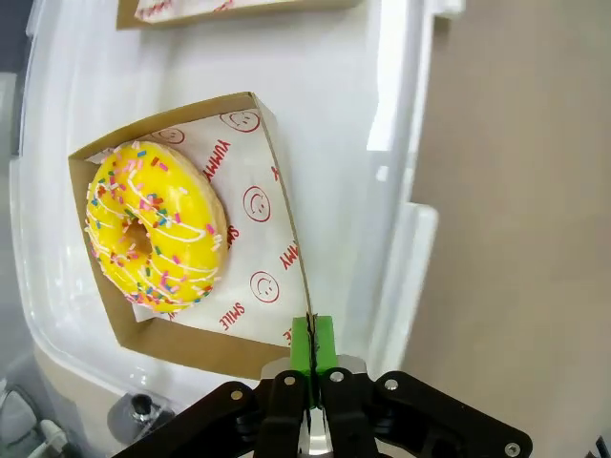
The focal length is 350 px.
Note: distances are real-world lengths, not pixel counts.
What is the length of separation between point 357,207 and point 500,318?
4.65 inches

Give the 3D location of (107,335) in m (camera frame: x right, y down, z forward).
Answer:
(-0.157, 0.081, 0.236)

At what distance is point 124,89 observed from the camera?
0.624ft

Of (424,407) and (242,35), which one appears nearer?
(424,407)

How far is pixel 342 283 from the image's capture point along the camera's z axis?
193 millimetres

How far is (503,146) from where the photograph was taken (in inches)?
6.66

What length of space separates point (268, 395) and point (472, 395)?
181mm

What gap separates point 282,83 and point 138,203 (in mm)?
98

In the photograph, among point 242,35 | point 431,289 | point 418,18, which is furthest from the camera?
point 431,289

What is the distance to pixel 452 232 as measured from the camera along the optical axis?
18.5 cm

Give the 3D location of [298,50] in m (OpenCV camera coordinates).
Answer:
(-0.004, -0.100, 0.170)

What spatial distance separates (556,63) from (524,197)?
88mm

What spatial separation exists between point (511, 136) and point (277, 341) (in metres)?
0.181

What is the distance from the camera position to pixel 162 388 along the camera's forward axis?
22.3cm

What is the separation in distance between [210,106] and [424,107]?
0.112 m

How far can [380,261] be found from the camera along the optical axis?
0.177 meters

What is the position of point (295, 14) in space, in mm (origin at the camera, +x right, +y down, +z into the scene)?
(-5, -121, 165)

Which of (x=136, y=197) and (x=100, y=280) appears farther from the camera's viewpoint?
(x=100, y=280)

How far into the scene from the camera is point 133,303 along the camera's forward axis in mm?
212

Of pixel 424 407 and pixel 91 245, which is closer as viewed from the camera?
pixel 424 407

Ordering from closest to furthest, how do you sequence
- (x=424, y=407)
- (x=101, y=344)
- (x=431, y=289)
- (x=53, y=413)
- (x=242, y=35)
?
(x=424, y=407) < (x=242, y=35) < (x=431, y=289) < (x=101, y=344) < (x=53, y=413)

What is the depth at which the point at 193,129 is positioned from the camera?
17.1 centimetres

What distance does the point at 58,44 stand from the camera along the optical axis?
18.9 cm
